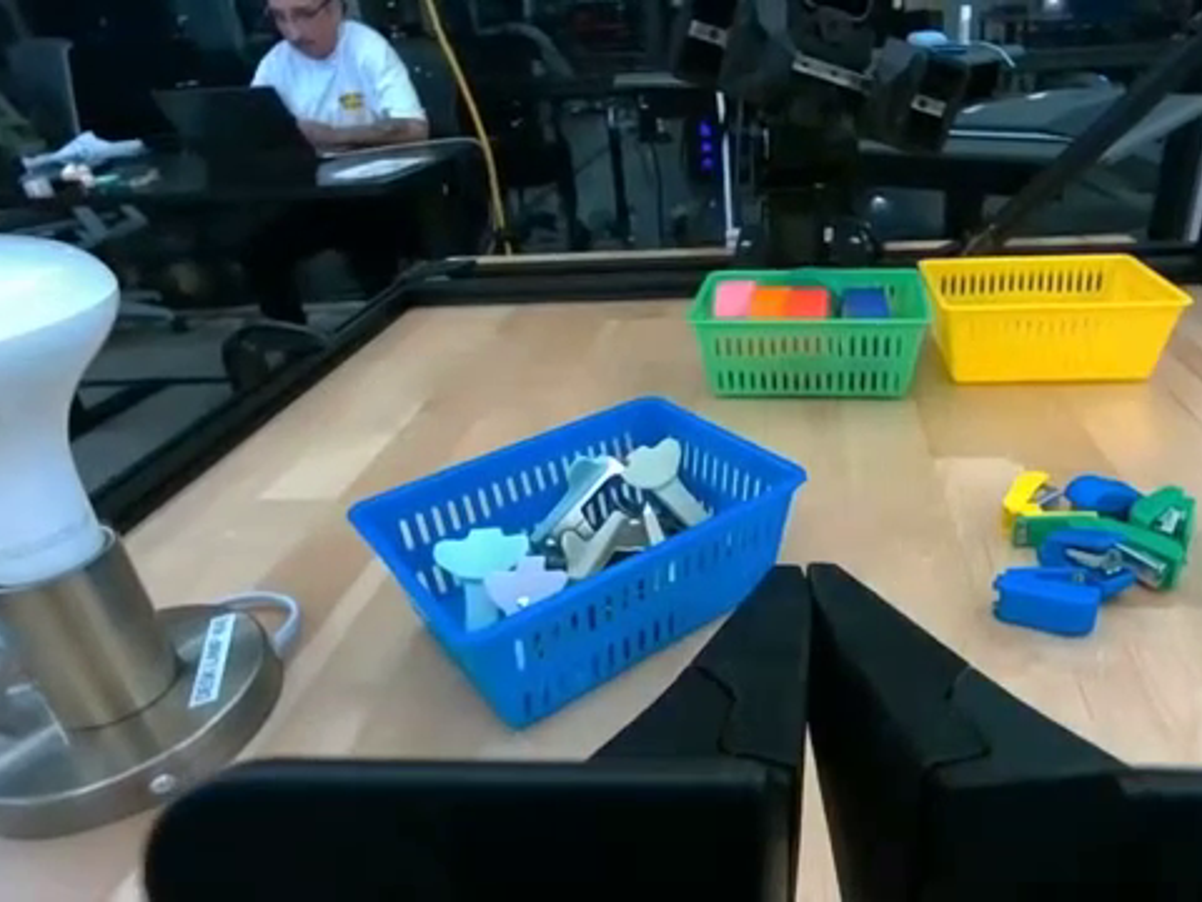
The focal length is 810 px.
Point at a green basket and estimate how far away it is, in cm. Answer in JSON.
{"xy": [775, 359], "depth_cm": 50.6}
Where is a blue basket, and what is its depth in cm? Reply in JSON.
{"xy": [592, 630], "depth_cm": 28.3}
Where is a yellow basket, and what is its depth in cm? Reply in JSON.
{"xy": [1047, 316], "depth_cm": 49.2}
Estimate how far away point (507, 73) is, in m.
2.734
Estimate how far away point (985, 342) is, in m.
0.506
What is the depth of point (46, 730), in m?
0.272
